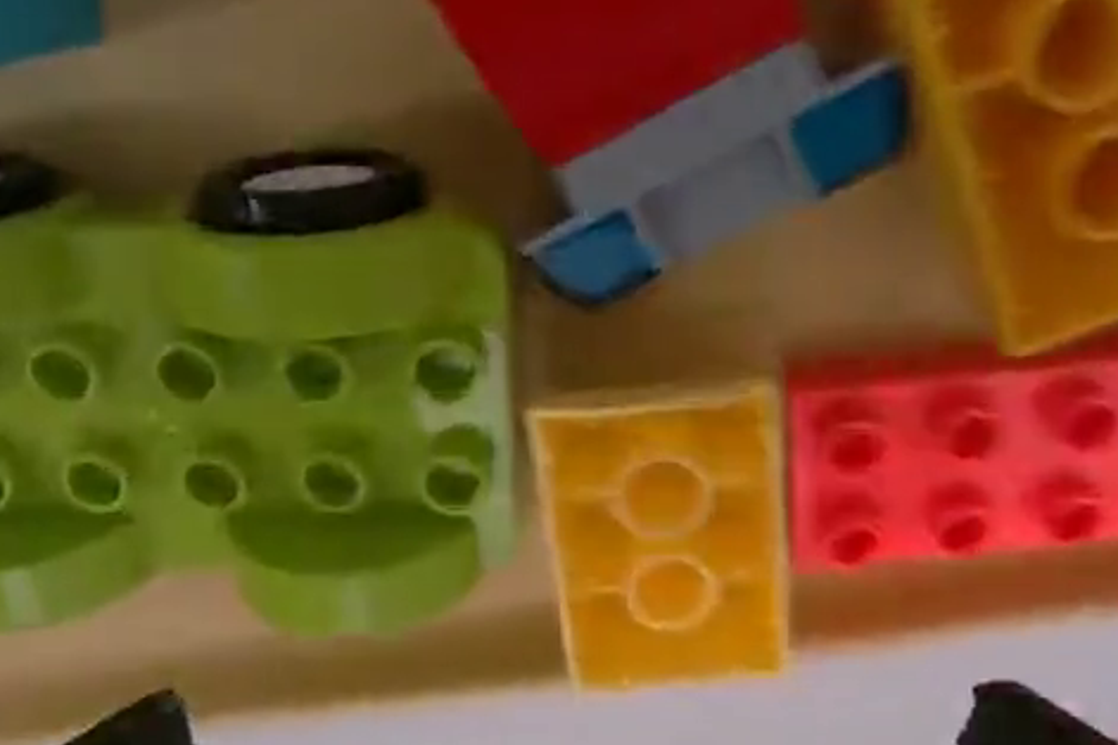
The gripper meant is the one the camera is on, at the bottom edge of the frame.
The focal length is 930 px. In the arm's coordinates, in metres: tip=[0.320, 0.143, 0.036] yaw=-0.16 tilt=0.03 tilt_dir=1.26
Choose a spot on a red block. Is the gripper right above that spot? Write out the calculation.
Red block: at (1017, 447)
Spot straight below the gripper: (583, 543)
Error right in the picture: about 0.062 m
Error up in the picture: about 0.010 m
Picture right, in the arm's axes = (cos(yaw), sin(yaw)) = (cos(-0.16), sin(-0.16)) = (0.987, -0.159)
Picture up, in the arm's axes = (-sin(yaw), cos(yaw)) = (0.159, 0.987)
Move = error right * picture right + error up * picture up = 0.062 * (0.987, -0.159) + 0.010 * (0.159, 0.987) = (0.063, 0.000) m
New position = tip + move = (0.320, 0.143) + (0.063, 0.000) = (0.383, 0.143) m
Distance to move = sqrt(0.063^2 + 0.000^2) = 0.063 m
Lined up (within 0.02 m)? 0.063 >= 0.02, so no
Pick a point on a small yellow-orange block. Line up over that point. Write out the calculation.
Small yellow-orange block: at (661, 539)
Spot straight below the gripper: (583, 543)
Error right in the picture: about 0.011 m
Error up in the picture: about 0.001 m
Picture right, in the arm's axes = (cos(yaw), sin(yaw)) = (cos(-0.16), sin(-0.16)) = (0.987, -0.159)
Picture up, in the arm's axes = (-sin(yaw), cos(yaw)) = (0.159, 0.987)
Move = error right * picture right + error up * picture up = 0.011 * (0.987, -0.159) + 0.001 * (0.159, 0.987) = (0.011, -0.001) m
New position = tip + move = (0.320, 0.143) + (0.011, -0.001) = (0.331, 0.142) m
Distance to move = sqrt(0.011^2 + (-0.001)^2) = 0.011 m
Lined up before moving (within 0.02 m)? 0.011 < 0.02, so yes
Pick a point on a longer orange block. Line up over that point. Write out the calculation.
Longer orange block: at (1083, 51)
Spot straight below the gripper: (583, 543)
Error right in the picture: about 0.054 m
Error up in the picture: about 0.064 m
Picture right, in the arm's axes = (cos(yaw), sin(yaw)) = (cos(-0.16), sin(-0.16)) = (0.987, -0.159)
Picture up, in the arm's axes = (-sin(yaw), cos(yaw)) = (0.159, 0.987)
Move = error right * picture right + error up * picture up = 0.054 * (0.987, -0.159) + 0.064 * (0.159, 0.987) = (0.063, 0.055) m
New position = tip + move = (0.320, 0.143) + (0.063, 0.055) = (0.383, 0.198) m
Distance to move = sqrt(0.063^2 + 0.055^2) = 0.084 m
Lined up before moving (within 0.02 m)? 0.084 >= 0.02, so no
